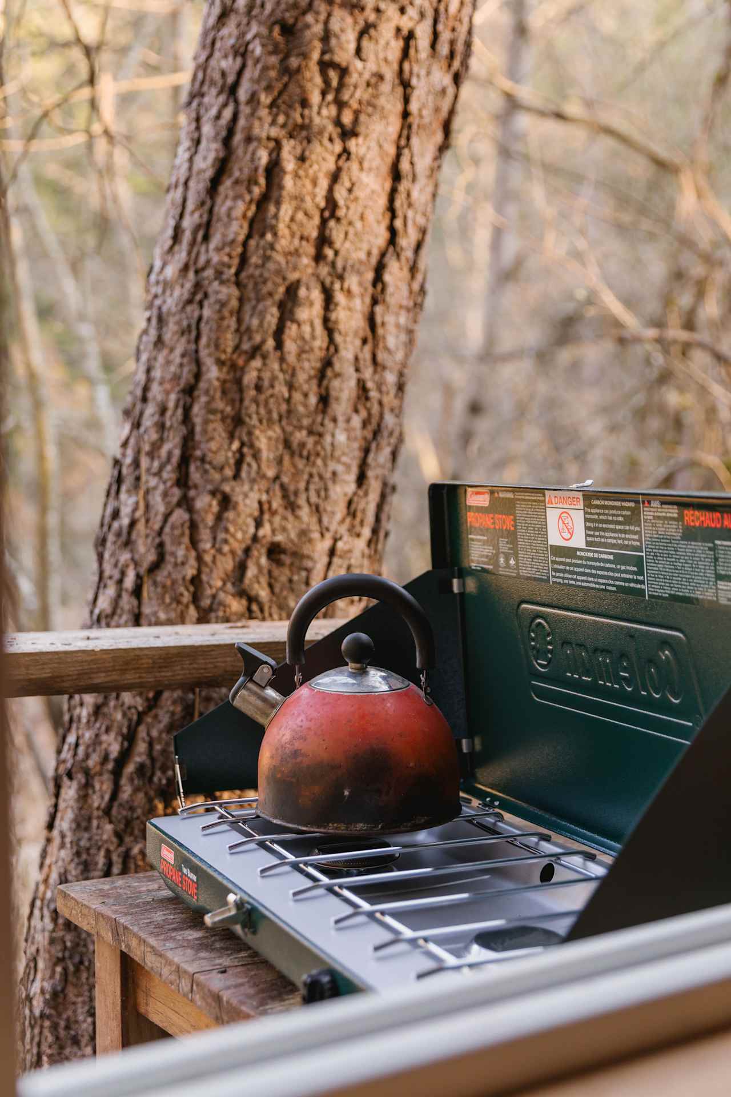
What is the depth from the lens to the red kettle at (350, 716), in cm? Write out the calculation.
Opposite edges: (345, 574), (345, 836)
Actual size parallel to the image plane ≈ 29.8 cm
Size in the image = 836 - 574 = 262 px
Focal length ≈ 1160 px
Depth = focal length · actual size / size in the image = 1160 · 29.8 / 262 = 131.9 cm
